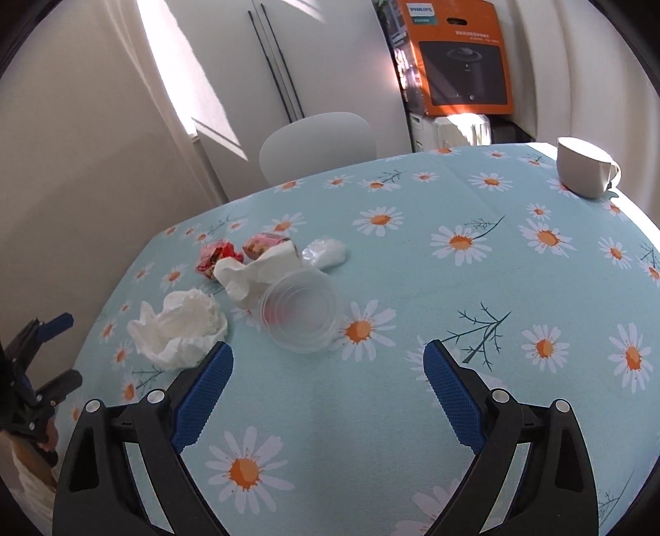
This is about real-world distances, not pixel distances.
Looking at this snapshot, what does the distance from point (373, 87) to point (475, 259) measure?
1075 millimetres

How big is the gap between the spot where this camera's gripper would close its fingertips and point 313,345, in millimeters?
57

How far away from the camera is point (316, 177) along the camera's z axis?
0.445 metres

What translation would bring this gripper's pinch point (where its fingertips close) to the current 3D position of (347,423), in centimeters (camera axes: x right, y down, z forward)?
(1.3, 5.5, 0.8)

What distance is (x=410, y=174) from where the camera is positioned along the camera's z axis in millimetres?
354

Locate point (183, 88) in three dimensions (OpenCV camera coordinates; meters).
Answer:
(-0.680, -0.903, 0.833)

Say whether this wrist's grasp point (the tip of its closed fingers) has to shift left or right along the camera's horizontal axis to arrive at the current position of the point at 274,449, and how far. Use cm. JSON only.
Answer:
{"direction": "left", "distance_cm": 3.3}

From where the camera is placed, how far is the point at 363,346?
0.573ft

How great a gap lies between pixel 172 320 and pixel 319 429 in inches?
5.84

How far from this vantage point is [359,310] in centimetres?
19.9

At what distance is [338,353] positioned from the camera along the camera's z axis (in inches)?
6.96

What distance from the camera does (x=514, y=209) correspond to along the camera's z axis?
9.05 inches

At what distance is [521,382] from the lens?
114 millimetres

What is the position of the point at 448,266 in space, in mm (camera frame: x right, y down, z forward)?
(109, -8, 204)

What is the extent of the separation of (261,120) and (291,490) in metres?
1.252

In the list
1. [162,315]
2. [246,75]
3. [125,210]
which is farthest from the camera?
[246,75]

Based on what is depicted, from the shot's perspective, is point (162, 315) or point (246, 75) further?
point (246, 75)

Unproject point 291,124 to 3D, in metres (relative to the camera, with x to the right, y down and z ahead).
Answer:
(-0.111, -0.502, 0.739)

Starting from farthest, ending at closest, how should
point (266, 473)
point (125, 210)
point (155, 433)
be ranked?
point (125, 210) → point (266, 473) → point (155, 433)

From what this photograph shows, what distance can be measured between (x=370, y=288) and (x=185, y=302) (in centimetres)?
15.9

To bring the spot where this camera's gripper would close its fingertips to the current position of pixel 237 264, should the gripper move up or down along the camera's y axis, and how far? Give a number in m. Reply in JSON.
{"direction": "up", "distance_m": 0.046}

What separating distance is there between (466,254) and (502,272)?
0.040 meters

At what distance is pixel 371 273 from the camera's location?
225 mm

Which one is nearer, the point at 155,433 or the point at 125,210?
the point at 155,433

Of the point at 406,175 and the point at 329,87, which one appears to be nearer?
the point at 406,175

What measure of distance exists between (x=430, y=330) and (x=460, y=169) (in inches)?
11.66

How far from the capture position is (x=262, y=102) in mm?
935
